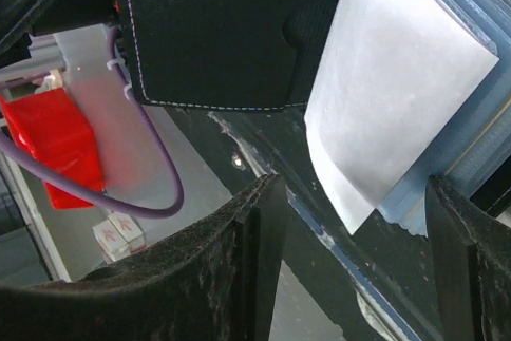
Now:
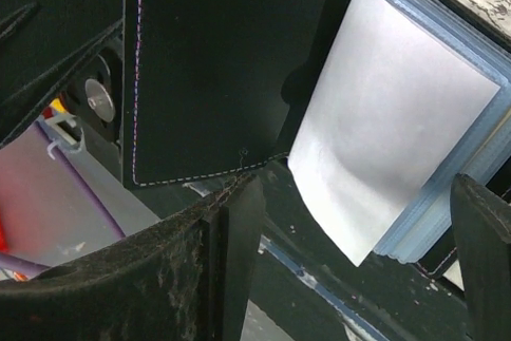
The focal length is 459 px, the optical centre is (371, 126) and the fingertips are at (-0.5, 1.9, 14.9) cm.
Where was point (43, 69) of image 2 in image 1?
out of view
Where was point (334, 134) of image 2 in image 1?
[334, 91]
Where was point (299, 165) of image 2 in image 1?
[310, 120]
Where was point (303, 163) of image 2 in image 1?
[313, 117]
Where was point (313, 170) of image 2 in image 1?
[318, 128]
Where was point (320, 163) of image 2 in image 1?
[323, 120]
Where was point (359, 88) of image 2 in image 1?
[355, 43]
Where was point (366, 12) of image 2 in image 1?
out of view
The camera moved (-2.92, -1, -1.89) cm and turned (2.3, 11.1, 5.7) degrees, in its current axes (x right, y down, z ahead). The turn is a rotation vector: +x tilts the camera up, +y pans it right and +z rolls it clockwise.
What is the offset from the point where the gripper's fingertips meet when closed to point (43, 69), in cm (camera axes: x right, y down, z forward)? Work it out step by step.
In image 1: out of view, so can't triangulate
Depth ≈ 15.2 cm
Right of the camera = (x − centre x) × depth ÷ focal length = (43 − 371) × 15.2 ÷ 459 = -10.9 cm
Down from the camera = (y − centre y) × depth ÷ focal length = (69 − 126) × 15.2 ÷ 459 = -1.9 cm
From the fingertips = (right, down, depth) − fingertips = (-10.9, -1.9, 15.2) − (-0.5, 1.9, 14.9) = (-10.4, -3.8, 0.3) cm
Between the fingers? no
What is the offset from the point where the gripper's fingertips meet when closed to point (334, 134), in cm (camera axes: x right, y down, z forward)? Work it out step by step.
In image 1: (334, 91)
Lens distortion: small
Corrected for the turn = (334, 91) rotated by (-2.3, -11.1, -5.7) degrees = (240, 117)
Disparity in x = 240 − 334 = -94 px
Pixels from centre = 240 − 371 = -131 px
Depth = (focal length × move right − pixels from centre × move ahead) ÷ disparity = (459 × (-2.92) − (-131) × (-1.89)) ÷ (-94) = (-1340.28 − 247.59) ÷ (-94) = -1587.87 ÷ (-94) = 16.9 cm
Right of the camera = (x − centre x) × depth ÷ focal length = (334 − 371) × 16.9 ÷ 459 = -1.4 cm
Down from the camera = (y − centre y) × depth ÷ focal length = (134 − 126) × 16.9 ÷ 459 = 0.3 cm
From the fingertips = (right, down, depth) − fingertips = (-1.4, 0.3, 16.9) − (-0.5, 1.9, 14.9) = (-0.9, -1.6, 2.0) cm
Between the fingers? no
